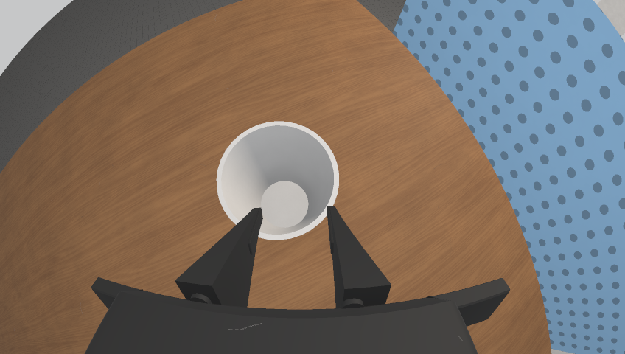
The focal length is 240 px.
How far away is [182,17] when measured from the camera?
1211 mm

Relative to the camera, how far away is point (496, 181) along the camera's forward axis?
24.5 centimetres

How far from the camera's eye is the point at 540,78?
10.70 inches

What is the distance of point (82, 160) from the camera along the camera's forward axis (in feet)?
0.709

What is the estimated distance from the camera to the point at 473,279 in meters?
0.207

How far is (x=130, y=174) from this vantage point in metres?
0.217

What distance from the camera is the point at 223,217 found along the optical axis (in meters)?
0.213

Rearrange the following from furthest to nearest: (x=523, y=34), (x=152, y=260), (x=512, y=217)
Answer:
1. (x=523, y=34)
2. (x=512, y=217)
3. (x=152, y=260)

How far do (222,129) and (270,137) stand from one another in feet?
0.372

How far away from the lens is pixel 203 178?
0.730ft

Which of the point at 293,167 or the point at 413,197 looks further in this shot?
the point at 413,197

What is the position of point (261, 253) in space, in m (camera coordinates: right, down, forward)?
(-0.047, 0.070, 0.206)

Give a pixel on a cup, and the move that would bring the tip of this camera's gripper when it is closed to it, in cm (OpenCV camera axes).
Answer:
(278, 178), offset (-2.3, -1.4, 11.1)

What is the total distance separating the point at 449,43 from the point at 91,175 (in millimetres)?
738

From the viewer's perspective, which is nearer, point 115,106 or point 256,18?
point 115,106

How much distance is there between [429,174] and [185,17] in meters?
1.783

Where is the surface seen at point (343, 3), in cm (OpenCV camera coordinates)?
(5.3, -29.4, 32.3)

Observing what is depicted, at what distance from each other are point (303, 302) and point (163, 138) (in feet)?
0.757
